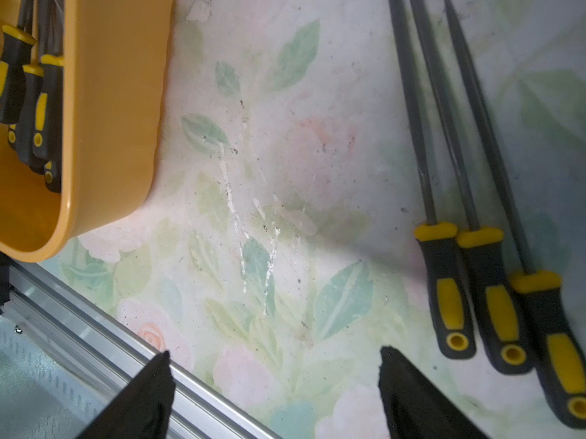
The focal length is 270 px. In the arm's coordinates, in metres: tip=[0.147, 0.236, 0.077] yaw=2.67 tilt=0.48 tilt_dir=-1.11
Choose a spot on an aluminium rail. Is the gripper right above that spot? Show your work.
Aluminium rail: pixel (89, 333)
Spot straight below the gripper: (312, 277)
Gap right in the image ≈ -0.202 m
Gap up in the image ≈ -0.085 m
Image right, in the arm's axes = (cos(yaw), sin(yaw)) = (cos(2.67), sin(2.67)) = (-0.891, 0.454)
Image up, in the arm's axes = (-sin(yaw), cos(yaw)) = (-0.454, -0.891)
Move = gap right · image right + gap up · image up = -0.202 · (-0.891, 0.454) + (-0.085) · (-0.454, -0.891) = (0.219, -0.016) m
Goal = tip + move = (0.147, 0.236) + (0.219, -0.016) = (0.366, 0.220) m
Length of the move = √(0.219² + (-0.016)²) = 0.220 m
Lined up (within 0.02 m)? 0.220 ≥ 0.02, so no
